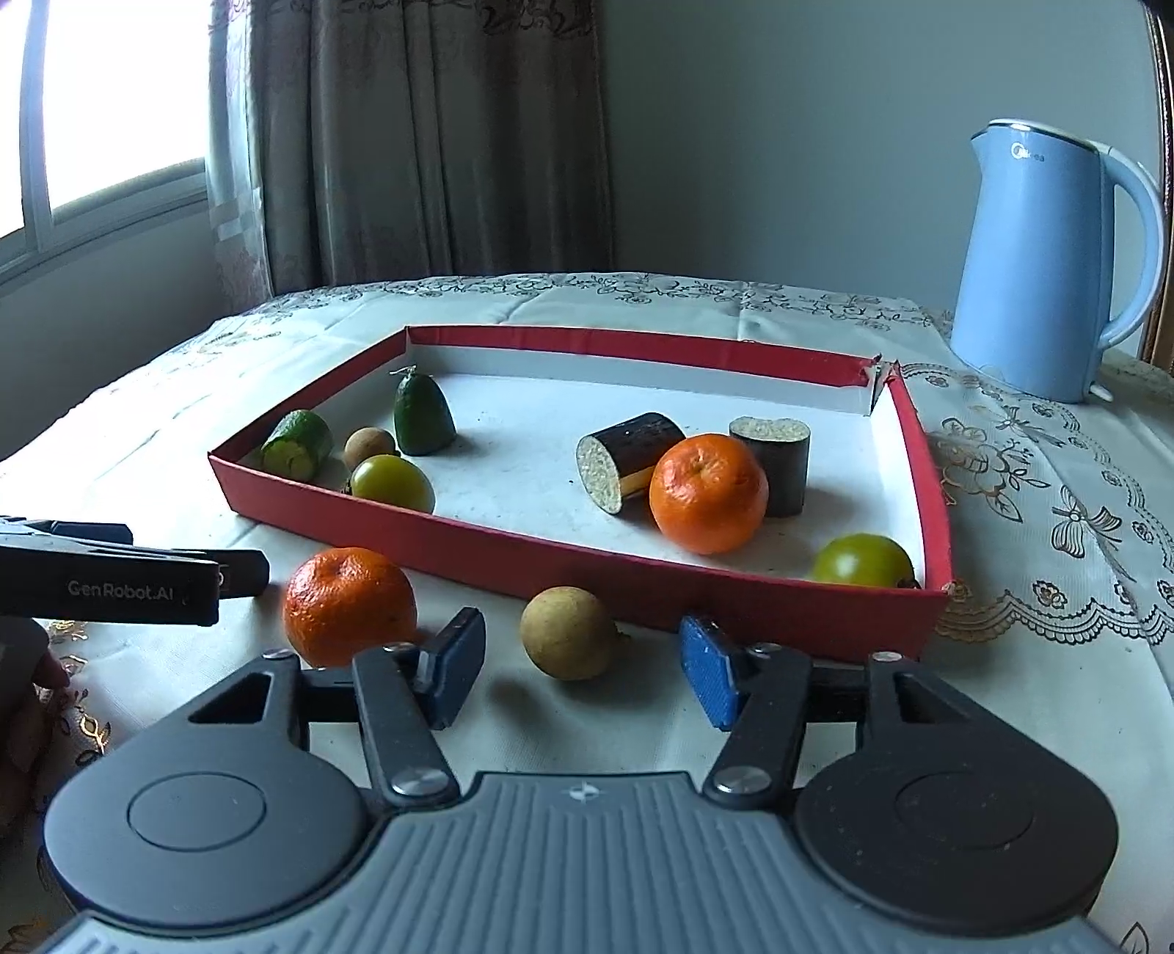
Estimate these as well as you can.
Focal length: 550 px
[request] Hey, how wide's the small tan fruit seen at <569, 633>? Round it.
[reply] 3 cm
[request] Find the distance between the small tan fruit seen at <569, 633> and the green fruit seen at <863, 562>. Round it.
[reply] 9 cm
